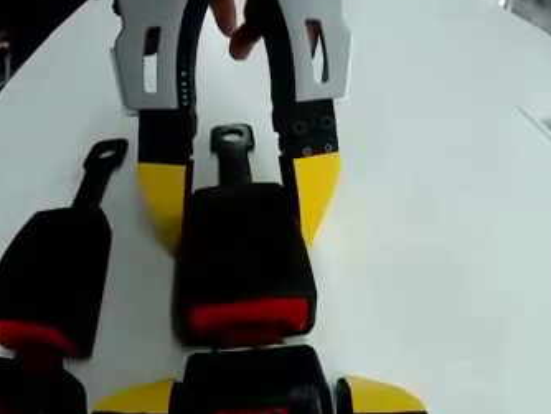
**Pixel [518, 256] or pixel [104, 305], which one's closer? Answer in JSON.**
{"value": "pixel [104, 305]"}

**How far off is pixel [292, 116] from pixel [528, 162] (metres)? Answer in JSON.**
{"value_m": 0.221}

**How far back from the lens is pixel [211, 342] (metres)? Answer in JSON.**
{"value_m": 0.124}

**Do you think pixel [145, 175] or pixel [372, 393] is closer to the camera? Answer in JSON.**
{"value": "pixel [372, 393]"}

**Is pixel [292, 116] located more distant from the camera compared to pixel [528, 162]? Answer in JSON.**
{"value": false}

